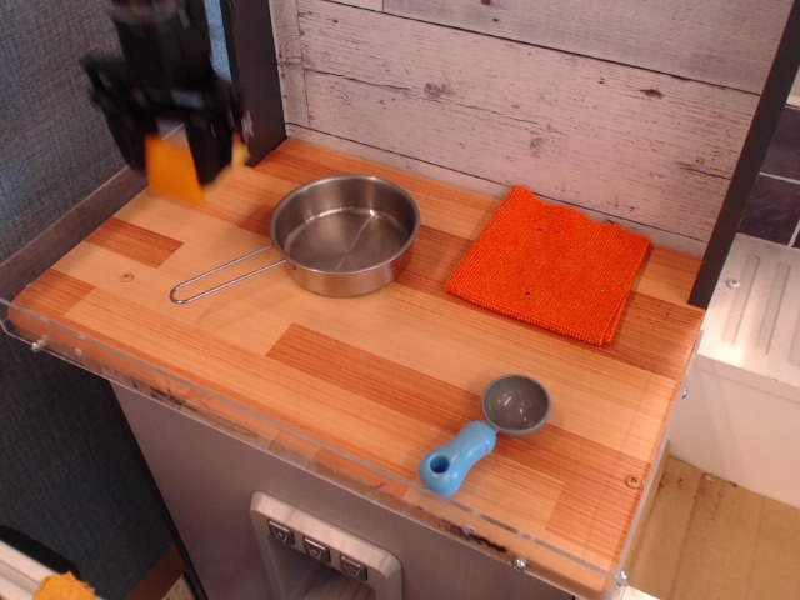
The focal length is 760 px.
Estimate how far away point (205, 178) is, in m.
0.450
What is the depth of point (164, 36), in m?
0.394
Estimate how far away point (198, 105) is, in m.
0.435
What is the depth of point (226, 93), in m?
0.412
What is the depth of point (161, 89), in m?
0.415
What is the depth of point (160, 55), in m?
0.399
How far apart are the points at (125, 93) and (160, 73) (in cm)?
4.5
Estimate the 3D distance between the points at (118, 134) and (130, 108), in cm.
1.8
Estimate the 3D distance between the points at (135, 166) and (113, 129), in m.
0.027
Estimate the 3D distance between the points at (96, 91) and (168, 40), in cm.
7.3
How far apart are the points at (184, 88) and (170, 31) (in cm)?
3.0
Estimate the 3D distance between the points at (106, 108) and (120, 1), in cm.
7.3
